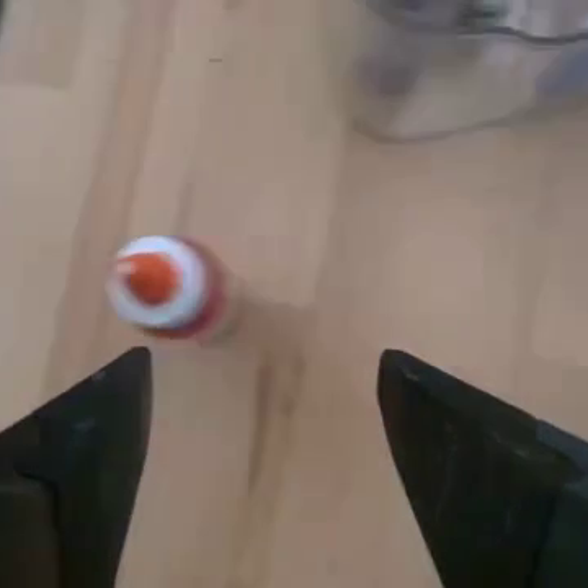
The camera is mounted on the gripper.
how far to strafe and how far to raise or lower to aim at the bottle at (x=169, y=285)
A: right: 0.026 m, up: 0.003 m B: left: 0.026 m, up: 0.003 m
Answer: B
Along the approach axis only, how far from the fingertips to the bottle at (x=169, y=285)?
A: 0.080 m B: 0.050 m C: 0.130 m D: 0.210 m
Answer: B
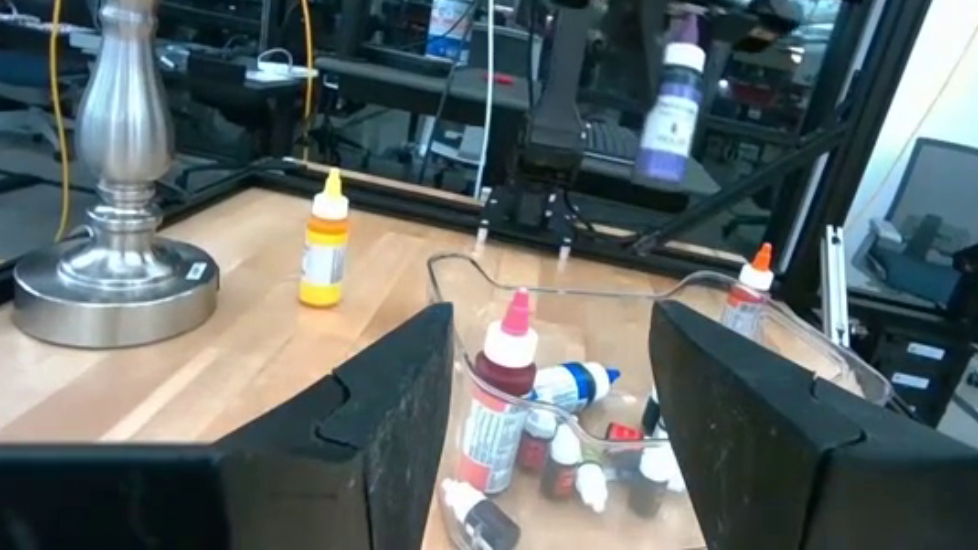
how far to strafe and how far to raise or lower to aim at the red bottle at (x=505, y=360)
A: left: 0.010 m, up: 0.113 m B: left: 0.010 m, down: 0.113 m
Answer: B
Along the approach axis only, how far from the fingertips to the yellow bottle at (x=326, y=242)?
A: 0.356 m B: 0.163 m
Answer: A
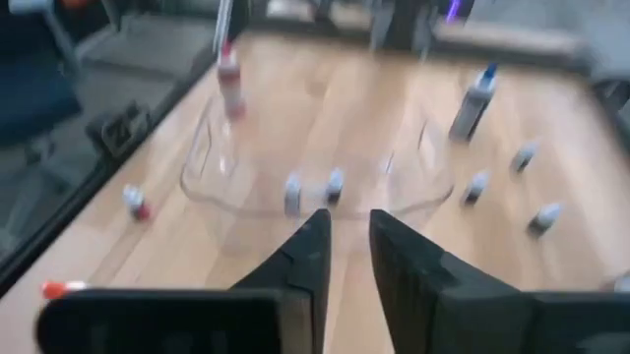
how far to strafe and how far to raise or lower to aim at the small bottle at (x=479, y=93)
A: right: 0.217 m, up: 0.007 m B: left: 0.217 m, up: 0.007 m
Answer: A
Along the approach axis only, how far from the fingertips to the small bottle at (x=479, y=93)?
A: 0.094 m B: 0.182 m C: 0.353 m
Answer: C
